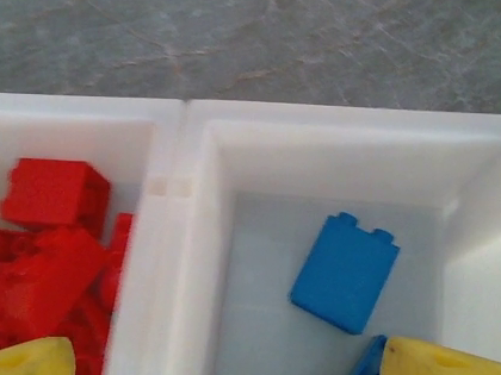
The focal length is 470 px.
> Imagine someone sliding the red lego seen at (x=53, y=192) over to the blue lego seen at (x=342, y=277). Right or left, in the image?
Right
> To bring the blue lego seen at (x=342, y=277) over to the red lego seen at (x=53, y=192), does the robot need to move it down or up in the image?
Up
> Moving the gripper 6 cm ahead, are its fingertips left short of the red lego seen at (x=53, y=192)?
Yes
